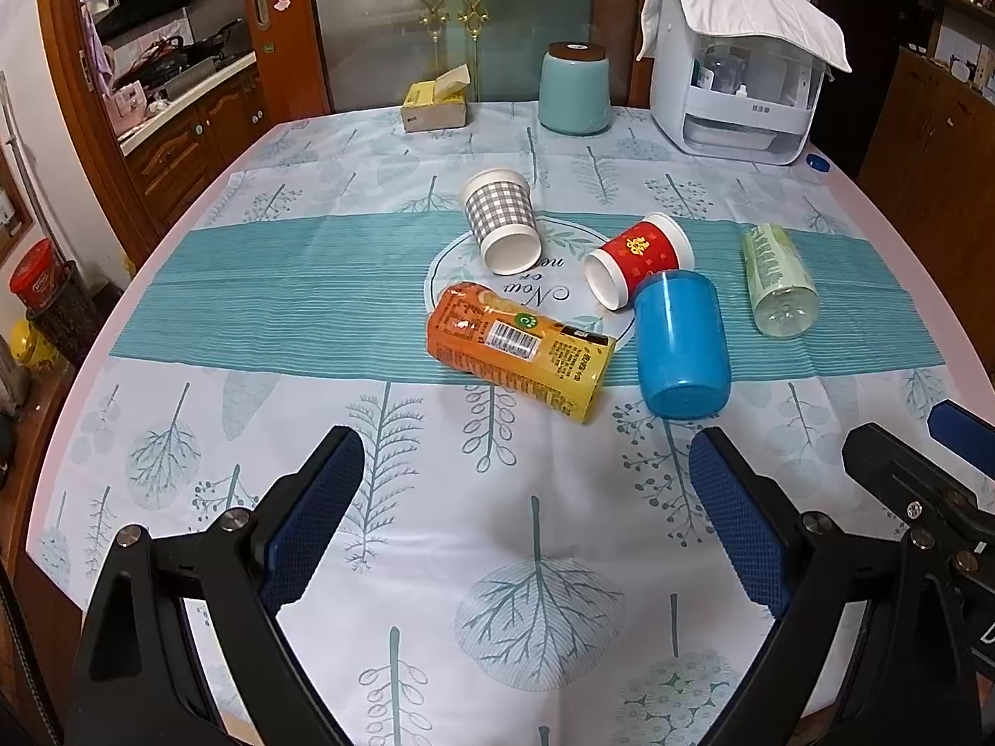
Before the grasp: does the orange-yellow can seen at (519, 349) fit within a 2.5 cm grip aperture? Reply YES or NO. NO
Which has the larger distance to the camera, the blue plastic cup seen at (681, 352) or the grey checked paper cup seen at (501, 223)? the grey checked paper cup
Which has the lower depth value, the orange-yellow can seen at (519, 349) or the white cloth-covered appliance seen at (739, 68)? the orange-yellow can
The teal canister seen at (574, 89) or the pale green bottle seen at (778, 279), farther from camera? the teal canister
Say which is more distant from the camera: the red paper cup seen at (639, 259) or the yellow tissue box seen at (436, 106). the yellow tissue box
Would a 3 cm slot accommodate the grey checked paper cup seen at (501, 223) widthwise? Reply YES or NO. NO
